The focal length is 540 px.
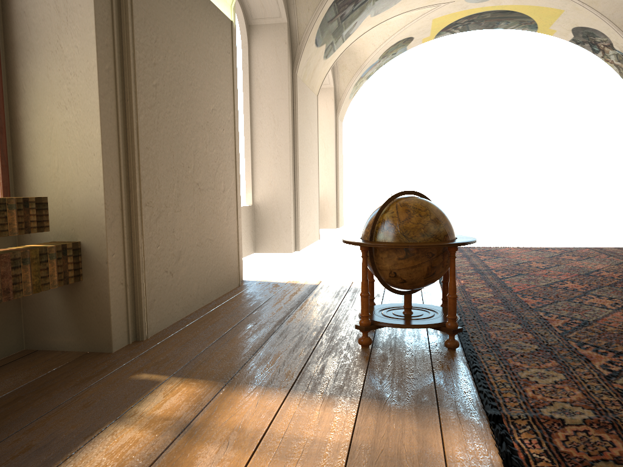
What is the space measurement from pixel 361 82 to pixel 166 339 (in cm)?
1748

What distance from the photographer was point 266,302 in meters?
7.09

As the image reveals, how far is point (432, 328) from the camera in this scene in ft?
16.3

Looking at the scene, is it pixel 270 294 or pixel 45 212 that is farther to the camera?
pixel 270 294

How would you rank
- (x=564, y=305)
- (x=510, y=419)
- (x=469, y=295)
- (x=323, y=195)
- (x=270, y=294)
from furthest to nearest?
(x=323, y=195) → (x=270, y=294) → (x=469, y=295) → (x=564, y=305) → (x=510, y=419)

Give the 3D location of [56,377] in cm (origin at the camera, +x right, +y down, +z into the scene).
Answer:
(-203, 106, 430)

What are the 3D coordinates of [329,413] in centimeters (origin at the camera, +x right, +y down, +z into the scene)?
(12, 111, 355)

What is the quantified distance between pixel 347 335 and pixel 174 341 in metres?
1.71

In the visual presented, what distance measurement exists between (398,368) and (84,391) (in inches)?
95.4

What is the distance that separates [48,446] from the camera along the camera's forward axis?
3.13m

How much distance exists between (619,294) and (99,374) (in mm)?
6402

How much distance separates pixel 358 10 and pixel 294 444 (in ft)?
43.1

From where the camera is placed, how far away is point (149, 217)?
5473 millimetres

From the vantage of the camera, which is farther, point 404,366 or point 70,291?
point 70,291

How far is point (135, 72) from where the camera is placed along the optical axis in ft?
16.9

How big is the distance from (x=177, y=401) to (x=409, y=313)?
2452 mm

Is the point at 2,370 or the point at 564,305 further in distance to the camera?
the point at 564,305

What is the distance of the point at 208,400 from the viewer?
3.78 metres

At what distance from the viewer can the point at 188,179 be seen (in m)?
6.43

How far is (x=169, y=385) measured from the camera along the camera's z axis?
4.08 m

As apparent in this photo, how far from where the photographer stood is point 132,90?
5117 mm

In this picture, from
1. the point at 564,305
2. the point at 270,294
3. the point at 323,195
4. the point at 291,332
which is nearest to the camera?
the point at 291,332

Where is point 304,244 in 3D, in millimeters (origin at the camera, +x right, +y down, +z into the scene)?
(-178, -4, 13749)
